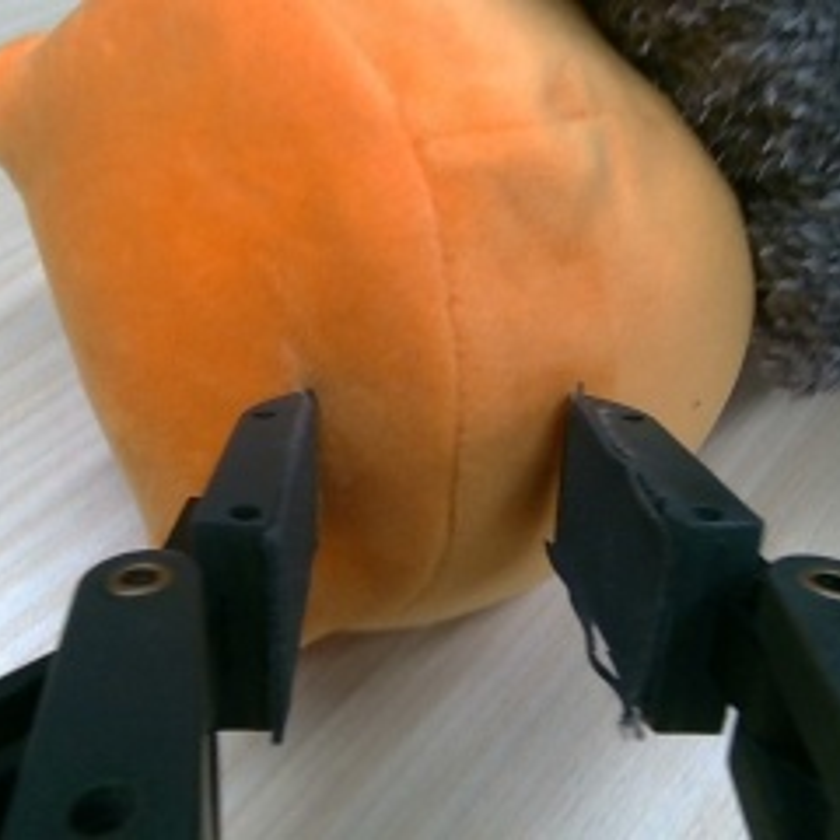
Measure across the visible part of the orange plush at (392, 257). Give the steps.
Real size ≈ 11.0 cm
Endpoints: (90, 387), (688, 131)
Apparent size = √((688 - 90)² + (387 - 131)²) = 650 px
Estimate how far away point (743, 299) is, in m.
0.138
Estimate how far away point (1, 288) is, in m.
0.205
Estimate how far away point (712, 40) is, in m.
0.127
